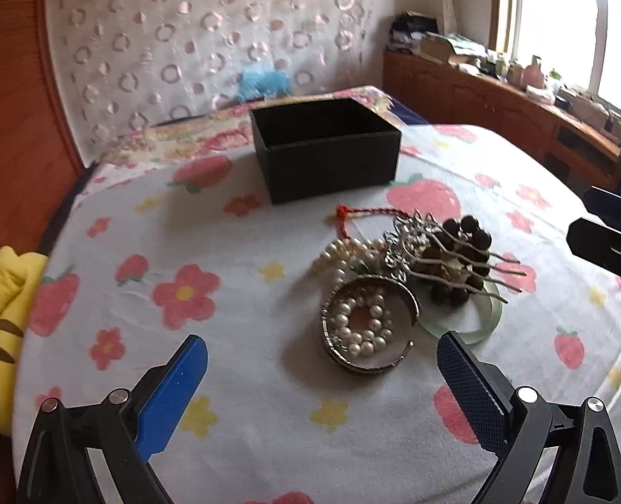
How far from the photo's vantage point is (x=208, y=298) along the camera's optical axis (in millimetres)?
187

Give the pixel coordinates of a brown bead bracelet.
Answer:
[454,260]

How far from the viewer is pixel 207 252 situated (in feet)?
0.720

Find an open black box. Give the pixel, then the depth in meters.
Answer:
(326, 150), 0.229 meters

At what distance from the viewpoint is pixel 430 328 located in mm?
163

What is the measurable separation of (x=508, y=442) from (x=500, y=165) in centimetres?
37.8

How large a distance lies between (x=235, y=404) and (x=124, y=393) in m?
0.085

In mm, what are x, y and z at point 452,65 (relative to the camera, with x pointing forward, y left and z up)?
(1285, -841, 1138)

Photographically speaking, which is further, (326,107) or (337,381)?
(326,107)

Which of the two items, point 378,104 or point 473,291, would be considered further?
point 378,104

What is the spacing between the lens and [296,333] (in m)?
0.167

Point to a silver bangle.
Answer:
(361,325)

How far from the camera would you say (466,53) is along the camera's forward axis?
47.61 inches

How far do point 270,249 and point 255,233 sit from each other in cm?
2.5

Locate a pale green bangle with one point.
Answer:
[484, 327]

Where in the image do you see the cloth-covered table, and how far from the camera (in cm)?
[230, 426], 12.7 cm

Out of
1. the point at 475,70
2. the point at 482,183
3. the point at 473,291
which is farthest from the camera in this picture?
the point at 475,70

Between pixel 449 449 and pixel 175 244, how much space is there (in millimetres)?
250

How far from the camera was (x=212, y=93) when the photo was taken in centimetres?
172.3

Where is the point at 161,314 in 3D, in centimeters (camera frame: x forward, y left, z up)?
(17.8, 10.6, -4.4)

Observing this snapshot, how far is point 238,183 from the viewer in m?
0.289

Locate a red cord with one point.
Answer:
[343, 213]

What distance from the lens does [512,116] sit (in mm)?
1027
